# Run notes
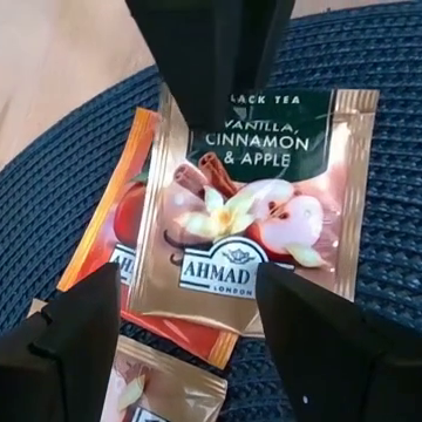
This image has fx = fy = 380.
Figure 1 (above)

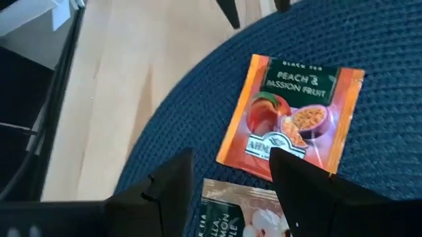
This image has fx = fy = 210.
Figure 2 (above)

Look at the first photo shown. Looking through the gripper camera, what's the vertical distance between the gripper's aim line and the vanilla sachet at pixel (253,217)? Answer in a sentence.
In the wrist camera image, the vertical offset of the vanilla sachet at pixel (253,217) from the gripper's pointing line is 13 mm up.
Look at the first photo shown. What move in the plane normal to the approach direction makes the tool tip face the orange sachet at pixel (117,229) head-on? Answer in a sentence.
Depth aside, aligning with the orange sachet at pixel (117,229) needs a move of 26 mm left and 2 mm up.
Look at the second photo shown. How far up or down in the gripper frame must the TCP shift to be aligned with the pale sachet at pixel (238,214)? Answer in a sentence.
Measured in the wrist cam image, the pale sachet at pixel (238,214)'s vertical distance from the end effector's aim line is 37 mm down.
